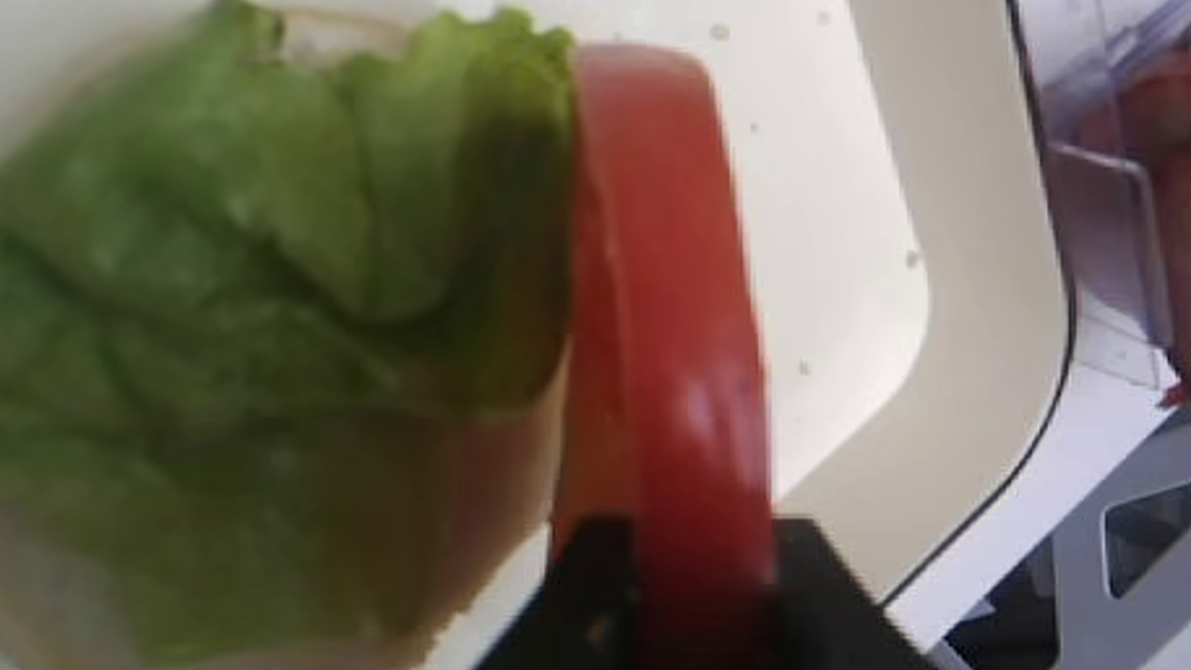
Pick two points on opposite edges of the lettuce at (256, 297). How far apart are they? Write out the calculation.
Actual span ≈ 6.7 cm
Opposite edges: (91, 556), (436, 19)
Span in the image = √((436 - 91)² + (556 - 19)²) = 638 px
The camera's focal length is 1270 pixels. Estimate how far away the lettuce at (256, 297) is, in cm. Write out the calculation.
Depth = focal length · actual span / span in the image = 1270 · 6.7 / 638 = 13.3 cm
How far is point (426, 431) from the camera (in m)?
0.14
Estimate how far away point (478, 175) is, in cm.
13.8
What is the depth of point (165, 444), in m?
0.13
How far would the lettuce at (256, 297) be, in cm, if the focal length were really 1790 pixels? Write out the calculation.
Depth = focal length · actual span / span in the image = 1790 · 6.7 / 638 = 18.8 cm
